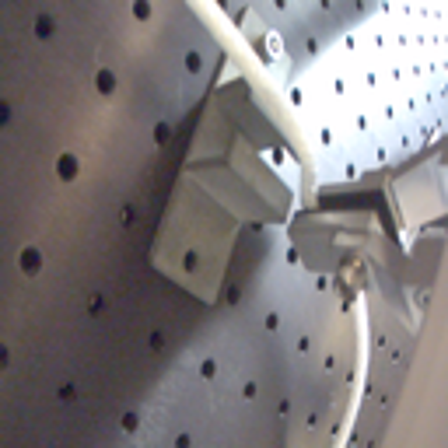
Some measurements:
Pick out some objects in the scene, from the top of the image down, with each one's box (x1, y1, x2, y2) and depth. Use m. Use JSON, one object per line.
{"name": "white cable", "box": [186, 0, 318, 210], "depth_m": 0.108}
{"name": "gray metal bracket", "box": [150, 10, 290, 304], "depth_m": 0.122}

